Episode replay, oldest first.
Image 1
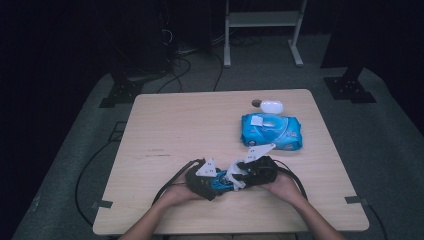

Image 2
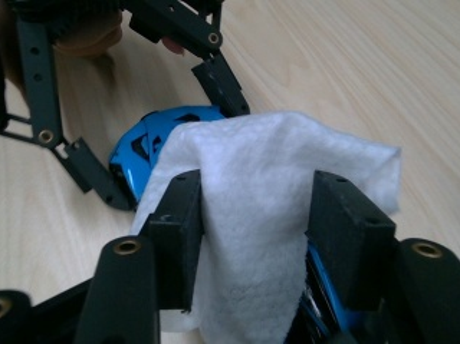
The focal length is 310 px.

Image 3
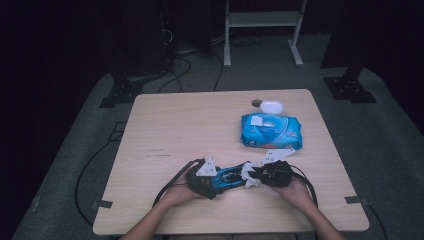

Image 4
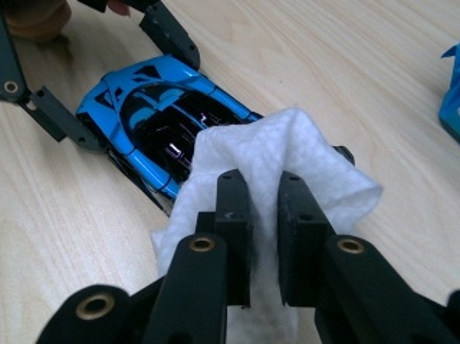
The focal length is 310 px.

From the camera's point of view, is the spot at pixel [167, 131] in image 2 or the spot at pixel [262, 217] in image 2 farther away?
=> I think the spot at pixel [167, 131] in image 2.
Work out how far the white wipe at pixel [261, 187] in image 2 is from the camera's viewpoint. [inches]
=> I'd estimate 3.7 inches.
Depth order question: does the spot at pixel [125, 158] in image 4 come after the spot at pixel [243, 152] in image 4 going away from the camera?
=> Yes.
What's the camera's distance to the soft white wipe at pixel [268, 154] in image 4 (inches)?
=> The camera is 3.4 inches from the soft white wipe at pixel [268, 154] in image 4.
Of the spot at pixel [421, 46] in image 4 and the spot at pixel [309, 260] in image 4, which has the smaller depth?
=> The spot at pixel [309, 260] in image 4 is nearer the lens.
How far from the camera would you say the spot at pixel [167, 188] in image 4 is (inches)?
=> Its depth is about 5.7 inches.
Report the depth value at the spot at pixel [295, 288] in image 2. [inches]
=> Depth: 3.8 inches.
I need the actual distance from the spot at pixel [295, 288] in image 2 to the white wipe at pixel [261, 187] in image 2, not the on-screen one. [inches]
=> Close to 1.3 inches.
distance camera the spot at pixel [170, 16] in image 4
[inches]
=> Maybe 7.0 inches.
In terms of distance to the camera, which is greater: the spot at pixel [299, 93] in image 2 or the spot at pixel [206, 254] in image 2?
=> That would be the spot at pixel [299, 93] in image 2.
